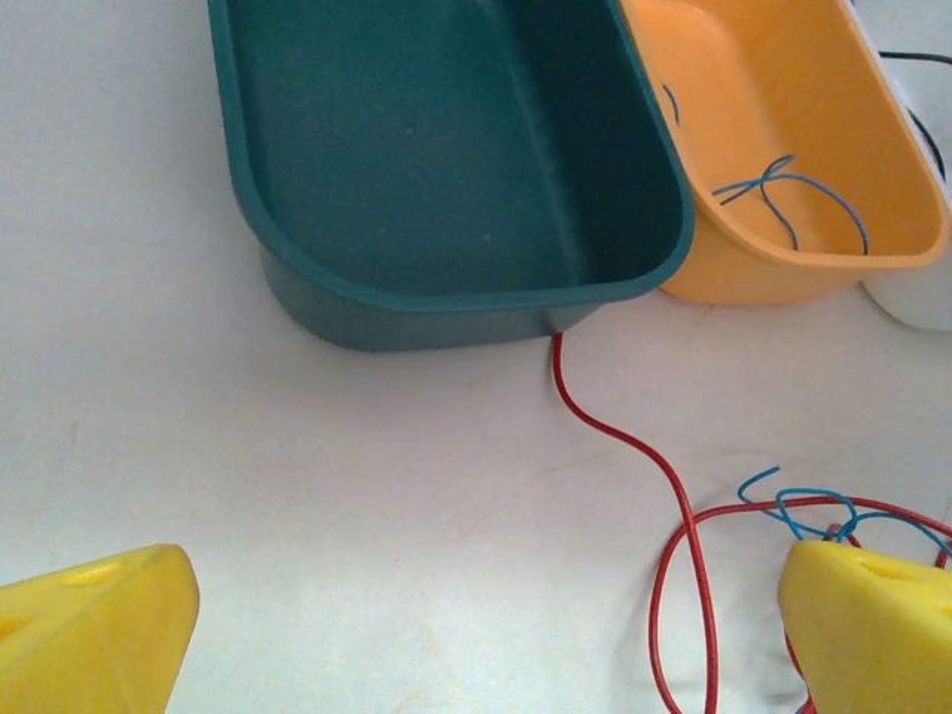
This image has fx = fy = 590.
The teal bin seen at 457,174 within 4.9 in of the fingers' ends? no
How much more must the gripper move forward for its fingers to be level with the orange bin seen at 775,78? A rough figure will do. 13 in
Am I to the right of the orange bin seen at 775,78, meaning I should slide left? no
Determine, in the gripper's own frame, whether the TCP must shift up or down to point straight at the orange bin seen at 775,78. up
